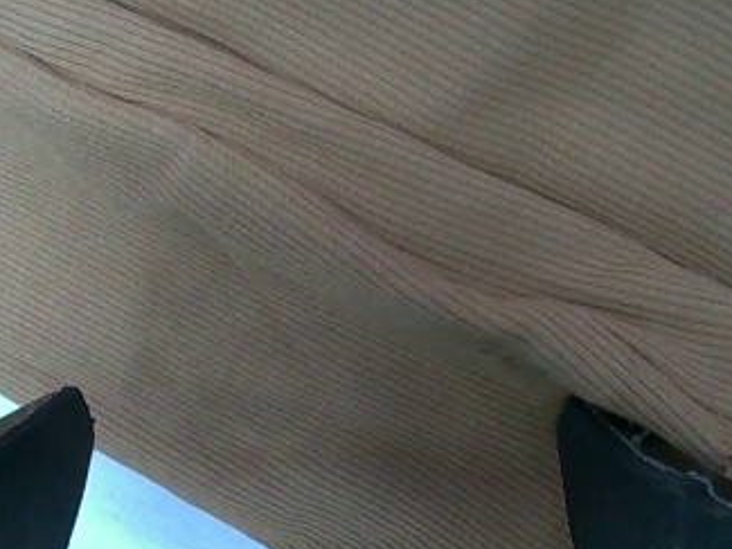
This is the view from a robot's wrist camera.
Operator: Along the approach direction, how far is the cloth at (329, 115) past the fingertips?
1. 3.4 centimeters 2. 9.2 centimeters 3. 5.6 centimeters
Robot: 1
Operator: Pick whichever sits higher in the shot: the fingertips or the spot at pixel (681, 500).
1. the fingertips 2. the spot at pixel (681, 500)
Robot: 1
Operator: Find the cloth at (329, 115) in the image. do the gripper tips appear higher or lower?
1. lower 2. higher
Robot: 1
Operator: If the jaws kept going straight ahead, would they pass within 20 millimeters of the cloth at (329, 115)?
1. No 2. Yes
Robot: 1
